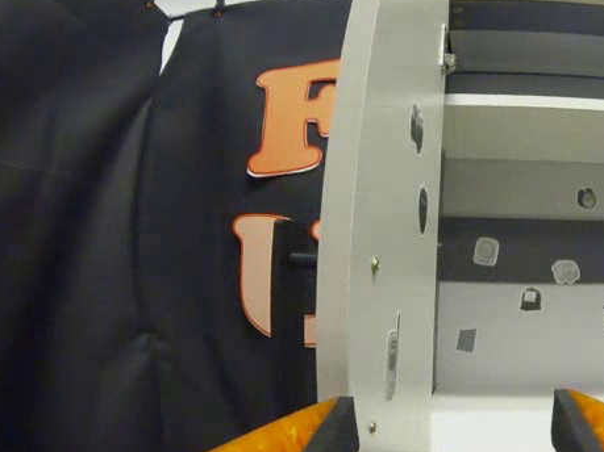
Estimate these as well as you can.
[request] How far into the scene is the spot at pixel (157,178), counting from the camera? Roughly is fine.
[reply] About 45 inches
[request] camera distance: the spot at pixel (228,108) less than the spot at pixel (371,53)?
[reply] No
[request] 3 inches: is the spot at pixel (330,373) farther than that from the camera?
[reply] Yes
